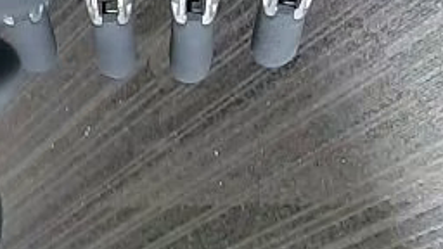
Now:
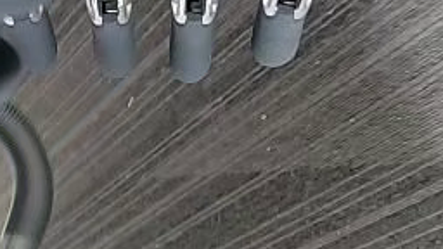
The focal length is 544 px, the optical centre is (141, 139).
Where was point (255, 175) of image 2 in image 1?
[207, 208]
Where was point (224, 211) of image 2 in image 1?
[176, 243]
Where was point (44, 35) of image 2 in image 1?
on the gripper
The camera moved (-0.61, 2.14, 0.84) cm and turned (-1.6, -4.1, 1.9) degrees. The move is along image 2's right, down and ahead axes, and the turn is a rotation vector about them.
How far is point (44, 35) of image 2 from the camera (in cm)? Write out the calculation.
Same point in image 1: it moves with the camera, so can't triangulate
Estimated depth ~ 17.4 cm
